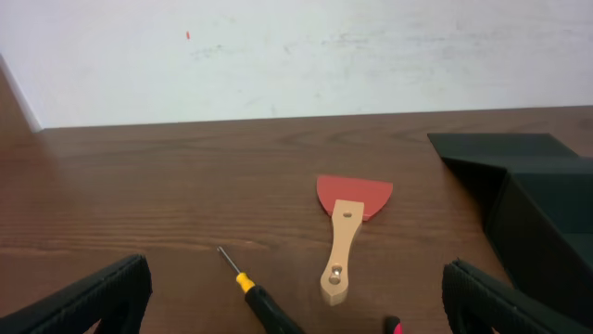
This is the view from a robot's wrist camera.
Given the orange-bladed scraper at (x=347, y=231), is the black-handled screwdriver at (x=255, y=297) left or right of it in the image? Left
Tell me whether the orange-bladed scraper at (x=347, y=231) needs to go down or up in the image to reach the black-handled screwdriver at (x=255, y=297). Down
would the gripper's fingertips end up beyond the black-handled screwdriver at (x=255, y=297) after going 80 millimetres forward? Yes or no? No
